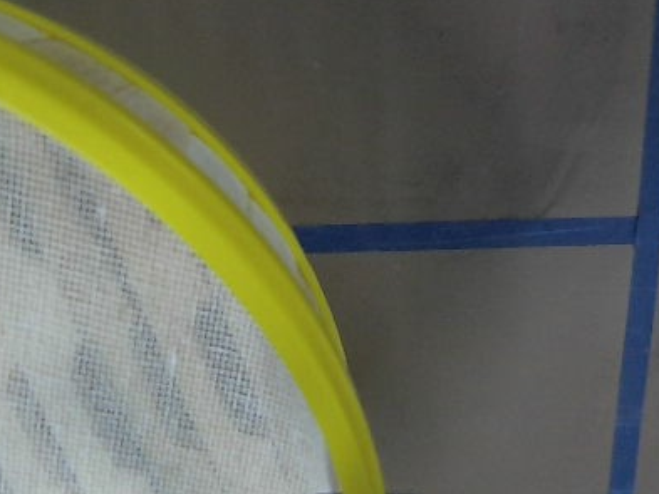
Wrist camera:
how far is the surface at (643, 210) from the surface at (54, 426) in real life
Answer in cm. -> They're about 20.1 cm apart.
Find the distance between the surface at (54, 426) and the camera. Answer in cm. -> Maybe 19.3 cm.
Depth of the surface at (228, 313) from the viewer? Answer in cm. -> That's 17.2 cm.
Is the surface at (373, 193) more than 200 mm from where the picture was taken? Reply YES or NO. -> YES
